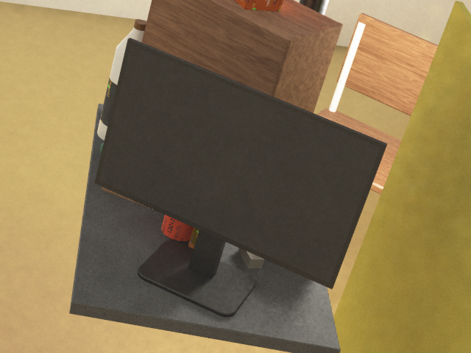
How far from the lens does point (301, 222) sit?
207.0 centimetres

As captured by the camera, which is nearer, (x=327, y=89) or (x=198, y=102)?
(x=198, y=102)

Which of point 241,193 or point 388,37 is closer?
point 241,193

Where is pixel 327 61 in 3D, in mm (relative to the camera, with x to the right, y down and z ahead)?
(207, -260, 2407)

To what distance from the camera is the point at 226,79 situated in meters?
2.013

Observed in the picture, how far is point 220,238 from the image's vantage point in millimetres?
2152

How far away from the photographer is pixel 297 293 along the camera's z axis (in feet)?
7.443

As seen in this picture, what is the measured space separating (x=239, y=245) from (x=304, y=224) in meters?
0.152

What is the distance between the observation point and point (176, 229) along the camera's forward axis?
2298mm

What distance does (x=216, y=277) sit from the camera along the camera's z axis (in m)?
2.221

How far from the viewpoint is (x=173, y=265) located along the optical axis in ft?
7.273

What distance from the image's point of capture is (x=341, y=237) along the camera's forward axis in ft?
6.729

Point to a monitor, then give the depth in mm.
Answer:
(232,176), 2087 mm

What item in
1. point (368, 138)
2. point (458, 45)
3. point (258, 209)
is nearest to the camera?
point (368, 138)

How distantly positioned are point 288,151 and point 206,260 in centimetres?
32.5

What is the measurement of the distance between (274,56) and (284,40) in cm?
4.6

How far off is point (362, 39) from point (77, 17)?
1.952m

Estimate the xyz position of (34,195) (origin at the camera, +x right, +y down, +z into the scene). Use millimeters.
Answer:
(-722, 70, 3822)
